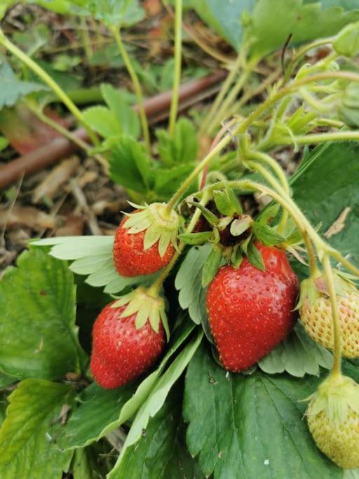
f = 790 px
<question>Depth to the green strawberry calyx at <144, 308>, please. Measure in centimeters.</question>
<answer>26.7 centimeters</answer>
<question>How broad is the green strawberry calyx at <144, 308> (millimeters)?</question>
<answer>18 millimeters</answer>
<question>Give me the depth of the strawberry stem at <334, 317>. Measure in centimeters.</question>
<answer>23.5 centimeters</answer>
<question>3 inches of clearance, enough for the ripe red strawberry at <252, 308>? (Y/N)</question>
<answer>Y</answer>
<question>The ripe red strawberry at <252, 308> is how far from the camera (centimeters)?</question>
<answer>25.4 centimeters</answer>
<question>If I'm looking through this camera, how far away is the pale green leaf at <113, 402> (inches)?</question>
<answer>10.9 inches</answer>
